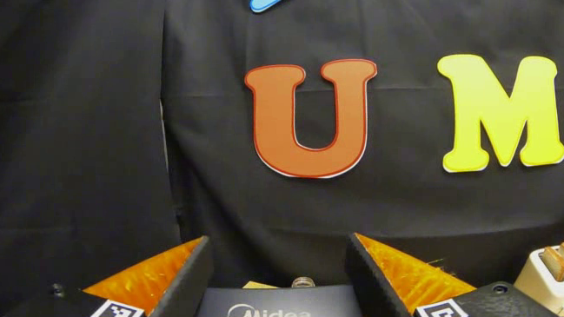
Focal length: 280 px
estimated 3D distance, the point at [220, 195] to the point at [154, 283]: 23.9 inches.
straight-line distance the point at [143, 211] to the point at [404, 167]: 26.0 inches.
distance from camera to the point at [309, 168]: 24.6 inches.
nearer of the point at [143, 211] and the point at [404, 167]: The point at [404, 167].
shallower of the point at [220, 195] and the point at [434, 195]: The point at [434, 195].
the point at [315, 244] depth from viewpoint: 25.1 inches.
